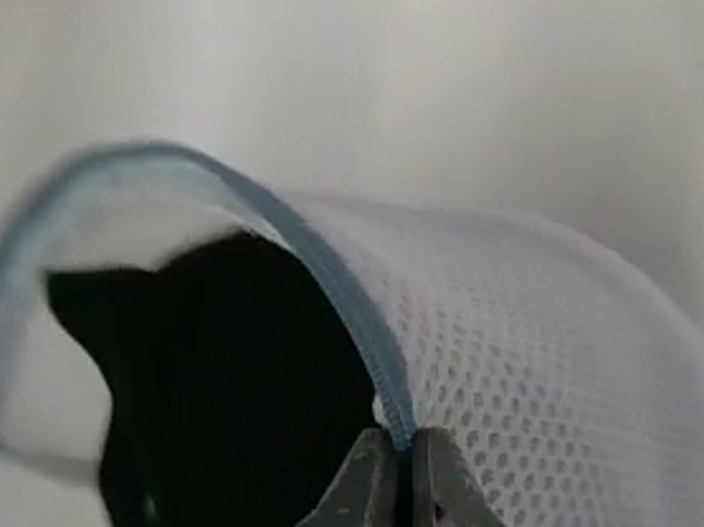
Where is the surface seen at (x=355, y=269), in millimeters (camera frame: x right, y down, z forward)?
(1, 1, 149)

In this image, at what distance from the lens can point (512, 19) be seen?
367 millimetres

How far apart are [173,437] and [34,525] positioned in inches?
1.79

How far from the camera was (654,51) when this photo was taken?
33.8 cm

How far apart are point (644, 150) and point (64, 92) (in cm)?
27.5

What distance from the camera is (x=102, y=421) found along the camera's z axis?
26.8cm

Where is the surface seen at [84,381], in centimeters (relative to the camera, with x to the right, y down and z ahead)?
(-7.0, 3.1, 26.7)

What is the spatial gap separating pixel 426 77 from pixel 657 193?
102 mm

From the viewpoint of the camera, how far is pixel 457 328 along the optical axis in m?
0.16

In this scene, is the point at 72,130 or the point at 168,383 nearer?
the point at 168,383

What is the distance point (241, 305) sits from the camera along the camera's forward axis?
0.25 meters

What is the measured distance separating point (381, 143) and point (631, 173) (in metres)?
0.10

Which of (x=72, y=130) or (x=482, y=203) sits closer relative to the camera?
(x=482, y=203)

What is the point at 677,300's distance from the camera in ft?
1.04

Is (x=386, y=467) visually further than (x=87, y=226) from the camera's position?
No

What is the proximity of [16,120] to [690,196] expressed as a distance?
32.1cm

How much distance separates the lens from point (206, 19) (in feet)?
1.44

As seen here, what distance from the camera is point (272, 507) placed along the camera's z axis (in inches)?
9.35

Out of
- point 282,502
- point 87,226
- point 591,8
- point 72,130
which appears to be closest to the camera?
point 282,502

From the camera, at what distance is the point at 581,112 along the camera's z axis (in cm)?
34.7

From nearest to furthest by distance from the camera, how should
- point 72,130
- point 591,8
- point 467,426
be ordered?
point 467,426 → point 591,8 → point 72,130

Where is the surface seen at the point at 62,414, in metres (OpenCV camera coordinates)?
(-0.076, 0.040, 0.267)

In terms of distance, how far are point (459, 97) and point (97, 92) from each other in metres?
0.18
